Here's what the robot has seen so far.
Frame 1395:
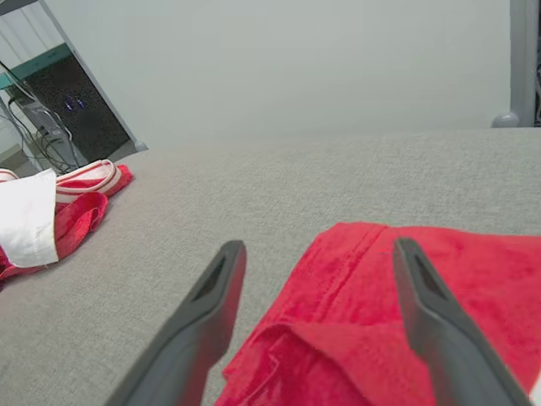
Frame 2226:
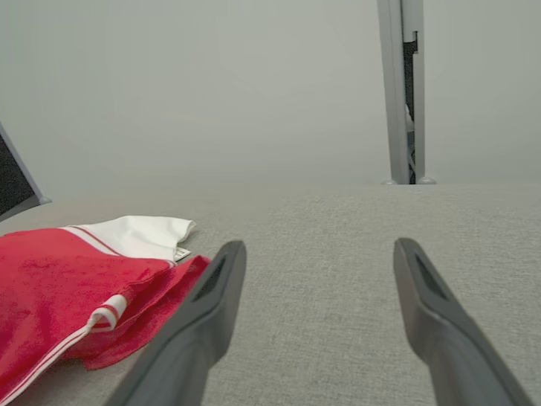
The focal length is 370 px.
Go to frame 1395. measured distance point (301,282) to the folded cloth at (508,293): 84 mm
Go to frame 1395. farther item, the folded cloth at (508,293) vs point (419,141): point (419,141)
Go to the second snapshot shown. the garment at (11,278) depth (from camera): 259 mm
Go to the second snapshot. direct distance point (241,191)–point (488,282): 307 mm
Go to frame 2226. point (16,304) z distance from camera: 252 mm
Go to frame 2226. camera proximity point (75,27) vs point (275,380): point (275,380)
